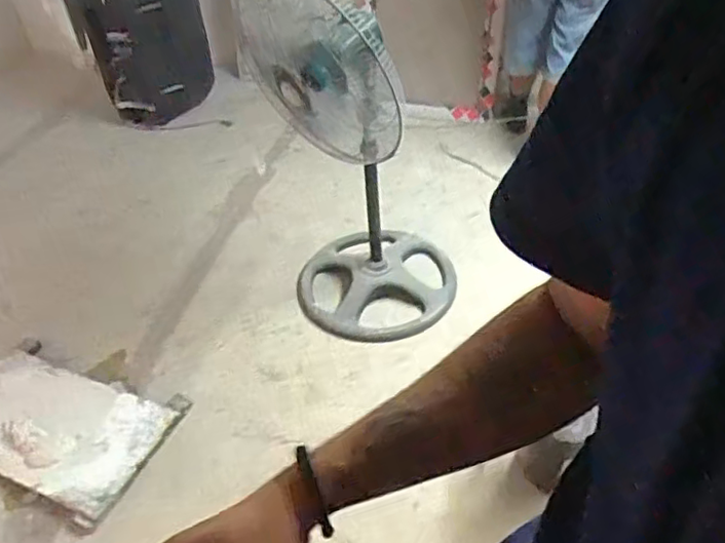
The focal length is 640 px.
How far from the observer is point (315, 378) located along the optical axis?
168.3cm

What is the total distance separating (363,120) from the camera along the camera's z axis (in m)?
1.53

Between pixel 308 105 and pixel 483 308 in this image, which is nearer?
pixel 308 105

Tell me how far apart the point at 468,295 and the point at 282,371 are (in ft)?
1.90

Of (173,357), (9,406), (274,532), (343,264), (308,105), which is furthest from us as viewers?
(343,264)

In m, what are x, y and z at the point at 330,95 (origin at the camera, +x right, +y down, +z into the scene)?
(-0.074, -0.403, 1.447)

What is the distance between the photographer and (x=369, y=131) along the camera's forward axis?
1.55m

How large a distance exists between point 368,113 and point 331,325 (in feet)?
2.05

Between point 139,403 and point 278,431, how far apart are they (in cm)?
36.5

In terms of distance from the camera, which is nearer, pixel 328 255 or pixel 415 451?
pixel 415 451

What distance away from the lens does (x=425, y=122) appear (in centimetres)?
239.9

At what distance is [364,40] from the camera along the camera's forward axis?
1.37 m

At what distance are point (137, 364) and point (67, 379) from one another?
17.7 cm

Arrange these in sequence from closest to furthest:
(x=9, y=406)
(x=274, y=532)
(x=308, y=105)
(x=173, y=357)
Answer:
(x=274, y=532), (x=308, y=105), (x=9, y=406), (x=173, y=357)

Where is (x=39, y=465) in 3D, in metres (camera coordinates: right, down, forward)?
(-0.741, 0.445, 1.486)

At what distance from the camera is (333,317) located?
1.85m

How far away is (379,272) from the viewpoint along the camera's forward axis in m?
1.92

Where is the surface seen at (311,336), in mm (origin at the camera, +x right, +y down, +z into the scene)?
(-141, 179, 1784)

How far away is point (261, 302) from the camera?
207.5 centimetres

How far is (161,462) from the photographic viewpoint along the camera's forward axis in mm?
1506

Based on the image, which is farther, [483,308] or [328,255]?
[328,255]

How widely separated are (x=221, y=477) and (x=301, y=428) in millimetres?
224

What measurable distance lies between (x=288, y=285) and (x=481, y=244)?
2.137 feet
